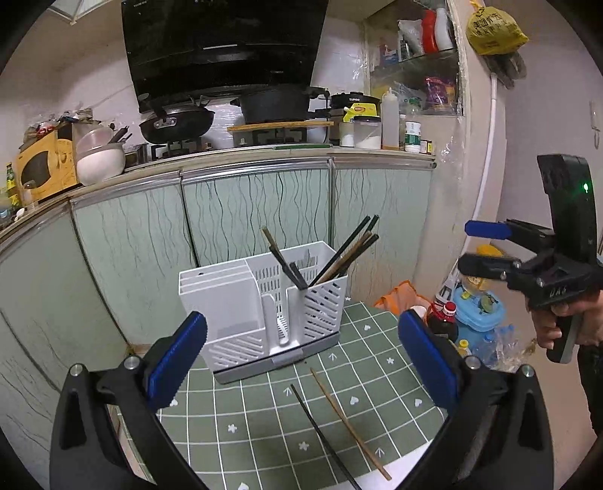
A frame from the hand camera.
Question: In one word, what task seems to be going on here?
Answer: Tidying

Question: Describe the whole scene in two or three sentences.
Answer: A white plastic holder with chopsticks in it stands on a green grid-patterned mat, and two more chopsticks lie on the mat in front of it. Two black gripper fingers with blue pads reach in from the bottom, and a hand on the right holds another black gripper device. Behind them is a kitchen with pale green cabinets and a counter holding dark pots and other kitchen items.

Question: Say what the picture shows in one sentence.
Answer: The picture shows a gripper facing a white chopstick holder on a green checked mat in a kitchen, with a person's hand holding a second gripper at the right.

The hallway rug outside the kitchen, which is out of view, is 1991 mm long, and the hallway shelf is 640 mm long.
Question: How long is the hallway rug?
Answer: 1991 mm long

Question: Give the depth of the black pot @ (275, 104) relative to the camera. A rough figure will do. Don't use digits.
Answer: Seven hundred forty-five millimetres.

